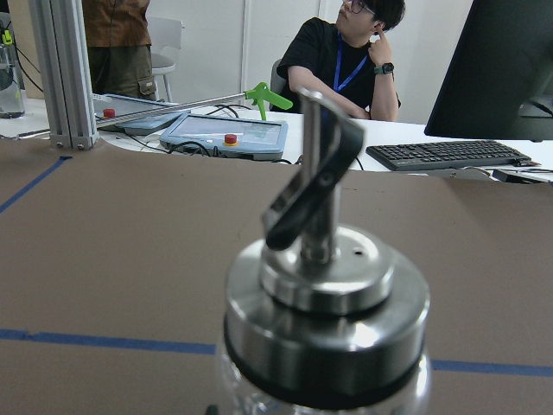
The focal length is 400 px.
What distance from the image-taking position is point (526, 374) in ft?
1.070

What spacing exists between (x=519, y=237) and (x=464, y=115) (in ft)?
1.008

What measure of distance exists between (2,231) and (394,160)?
0.806 metres

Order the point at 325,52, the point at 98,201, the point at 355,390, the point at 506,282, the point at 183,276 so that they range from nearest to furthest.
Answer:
1. the point at 355,390
2. the point at 183,276
3. the point at 506,282
4. the point at 98,201
5. the point at 325,52

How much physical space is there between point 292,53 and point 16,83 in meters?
0.936

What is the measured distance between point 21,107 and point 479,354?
118.9cm

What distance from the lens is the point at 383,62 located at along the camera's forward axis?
1506mm

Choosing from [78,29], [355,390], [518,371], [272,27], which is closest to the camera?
[355,390]

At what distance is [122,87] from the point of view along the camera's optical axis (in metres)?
1.614

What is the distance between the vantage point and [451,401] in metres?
0.298

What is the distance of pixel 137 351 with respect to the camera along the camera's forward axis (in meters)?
0.312

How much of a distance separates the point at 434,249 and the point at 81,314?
0.384 meters

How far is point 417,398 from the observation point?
0.635 feet

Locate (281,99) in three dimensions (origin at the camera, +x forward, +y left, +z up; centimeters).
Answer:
(118.2, -1.1, 31.4)

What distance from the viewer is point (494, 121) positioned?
767 millimetres

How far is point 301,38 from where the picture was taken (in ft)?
5.077

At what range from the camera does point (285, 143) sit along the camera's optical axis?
3.409 feet

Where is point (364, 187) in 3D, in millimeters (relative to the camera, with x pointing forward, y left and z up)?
(619, -134, 29)

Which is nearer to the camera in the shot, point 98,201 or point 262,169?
point 98,201

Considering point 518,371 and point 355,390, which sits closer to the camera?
point 355,390

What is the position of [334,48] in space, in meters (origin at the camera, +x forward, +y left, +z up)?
(1.537, -0.220, 0.605)

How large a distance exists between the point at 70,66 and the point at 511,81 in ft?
2.419

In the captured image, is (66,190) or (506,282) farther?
(66,190)
